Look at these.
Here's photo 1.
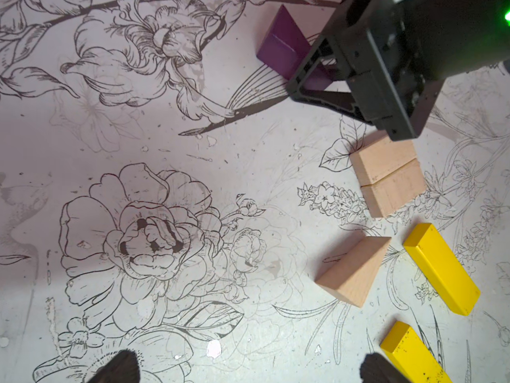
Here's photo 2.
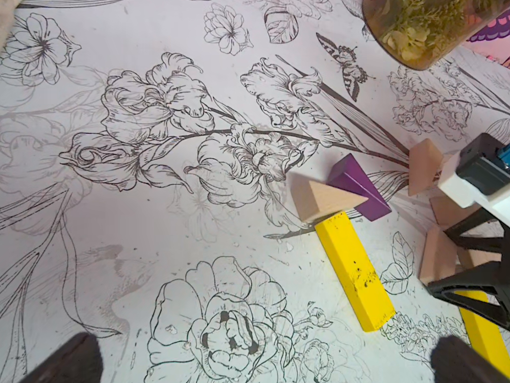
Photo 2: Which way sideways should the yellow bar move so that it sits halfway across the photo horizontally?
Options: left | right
left
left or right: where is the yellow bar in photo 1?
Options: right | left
right
